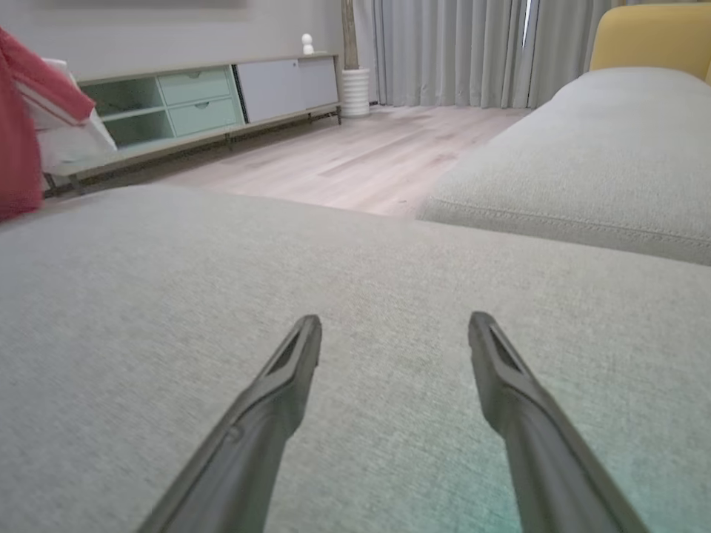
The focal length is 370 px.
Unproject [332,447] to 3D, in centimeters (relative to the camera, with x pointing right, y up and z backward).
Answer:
(-0.8, -6.3, -12.3)

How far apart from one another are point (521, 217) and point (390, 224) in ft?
0.64

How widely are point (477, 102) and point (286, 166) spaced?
222.6 cm

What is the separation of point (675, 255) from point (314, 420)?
0.39m

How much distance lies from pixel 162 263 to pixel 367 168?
171.2cm

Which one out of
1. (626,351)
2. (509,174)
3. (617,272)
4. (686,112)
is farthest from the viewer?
(686,112)

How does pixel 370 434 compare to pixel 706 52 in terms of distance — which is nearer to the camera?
pixel 370 434

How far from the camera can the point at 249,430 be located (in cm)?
7.1

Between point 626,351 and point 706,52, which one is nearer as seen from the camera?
point 626,351

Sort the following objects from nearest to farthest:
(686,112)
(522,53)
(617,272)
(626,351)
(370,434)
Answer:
(370,434) < (626,351) < (617,272) < (686,112) < (522,53)

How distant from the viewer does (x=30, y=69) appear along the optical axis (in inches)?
16.84

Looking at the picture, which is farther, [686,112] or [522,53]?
[522,53]

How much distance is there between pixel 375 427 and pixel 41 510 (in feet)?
0.38

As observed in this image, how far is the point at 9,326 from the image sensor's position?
22.3 cm

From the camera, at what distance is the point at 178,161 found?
7.839ft

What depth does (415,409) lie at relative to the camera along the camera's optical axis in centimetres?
13.2

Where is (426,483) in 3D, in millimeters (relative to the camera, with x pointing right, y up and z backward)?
(22, -68, -108)

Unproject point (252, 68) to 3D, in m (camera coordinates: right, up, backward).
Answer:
(-0.606, 1.170, -2.296)

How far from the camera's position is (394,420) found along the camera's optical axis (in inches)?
5.10

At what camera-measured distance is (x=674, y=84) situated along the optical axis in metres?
1.18

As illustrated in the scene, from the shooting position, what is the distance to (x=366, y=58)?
377.1cm

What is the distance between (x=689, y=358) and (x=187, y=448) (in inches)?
8.13

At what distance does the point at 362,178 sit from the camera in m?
1.74
